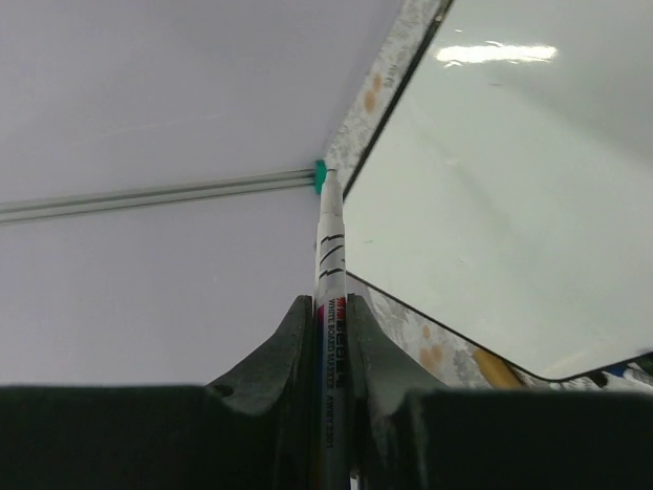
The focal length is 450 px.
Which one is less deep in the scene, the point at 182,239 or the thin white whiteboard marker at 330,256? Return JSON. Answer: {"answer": "thin white whiteboard marker at 330,256"}
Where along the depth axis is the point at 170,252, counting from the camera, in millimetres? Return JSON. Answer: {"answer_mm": 915}
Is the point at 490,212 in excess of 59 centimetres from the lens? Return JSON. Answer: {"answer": false}
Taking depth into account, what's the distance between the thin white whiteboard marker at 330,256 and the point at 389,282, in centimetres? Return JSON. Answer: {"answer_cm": 33.3}
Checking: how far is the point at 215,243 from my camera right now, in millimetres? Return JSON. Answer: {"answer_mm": 953}
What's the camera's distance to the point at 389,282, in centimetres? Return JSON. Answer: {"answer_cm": 45.9}
